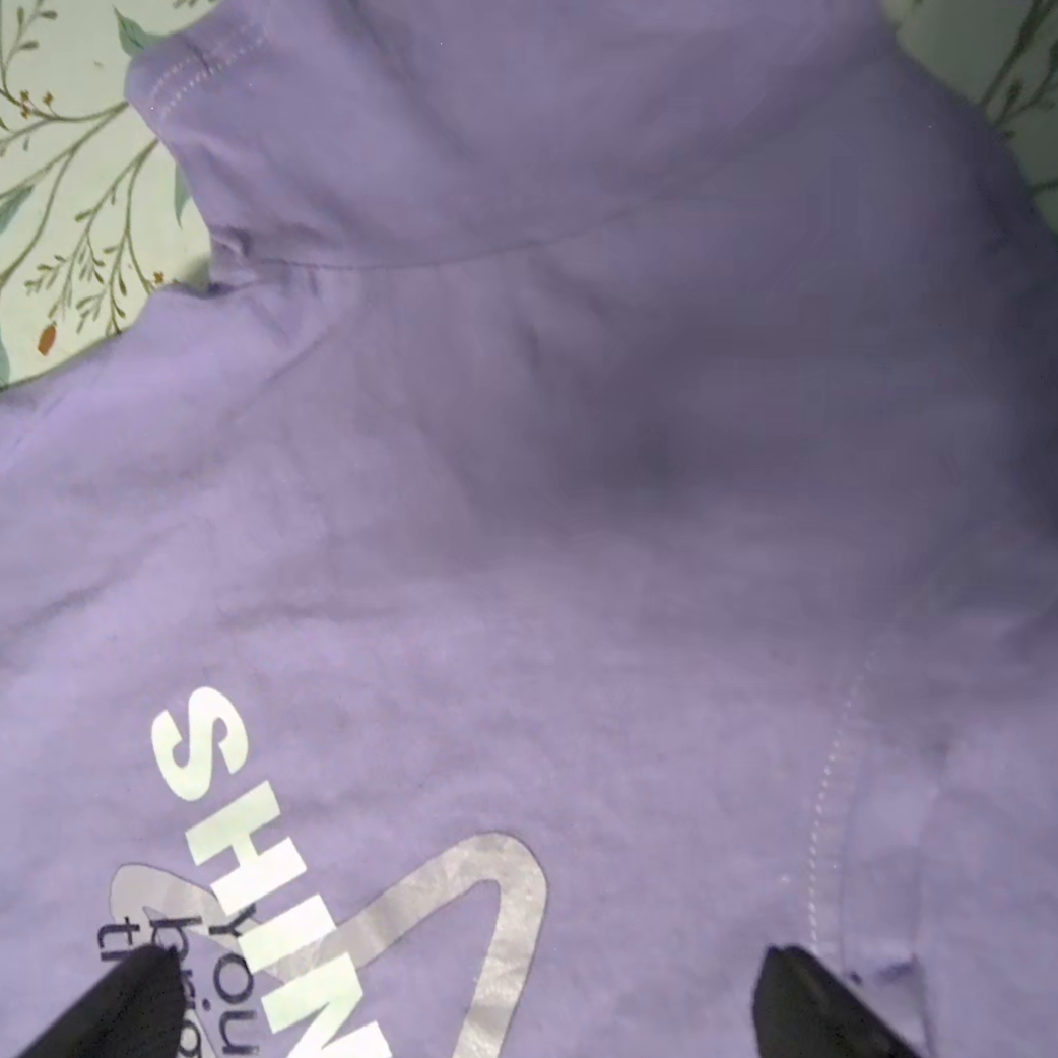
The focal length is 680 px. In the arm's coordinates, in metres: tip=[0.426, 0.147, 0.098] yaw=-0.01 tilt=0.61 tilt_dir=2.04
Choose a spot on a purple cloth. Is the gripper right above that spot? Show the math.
Purple cloth: at (638, 555)
Spot straight below the gripper: (567, 826)
Error right in the image ≈ 0.018 m
Error up in the image ≈ 0.064 m
Image right, in the arm's axes = (cos(yaw), sin(yaw)) = (cos(-0.01), sin(-0.01)) = (1.000, -0.010)
Image up, in the arm's axes = (-sin(yaw), cos(yaw)) = (0.010, 1.000)
Move = error right · image right + error up · image up = 0.018 · (1.000, -0.010) + 0.064 · (0.010, 1.000) = (0.019, 0.064) m
New position = tip + move = (0.426, 0.147) + (0.019, 0.064) = (0.445, 0.211) m
Length of the move = √(0.019² + 0.064²) = 0.067 m
Lined up (within 0.02 m)? 0.067 ≥ 0.02, so no
